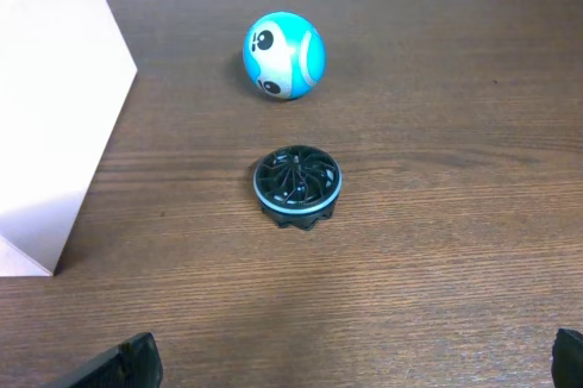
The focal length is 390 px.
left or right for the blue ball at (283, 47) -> Left.
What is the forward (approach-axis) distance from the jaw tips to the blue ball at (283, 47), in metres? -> 0.214 metres.
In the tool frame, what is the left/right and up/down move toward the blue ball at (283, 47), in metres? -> 0.043 metres to the left, 0.065 metres up.
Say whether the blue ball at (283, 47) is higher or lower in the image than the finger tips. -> Higher.
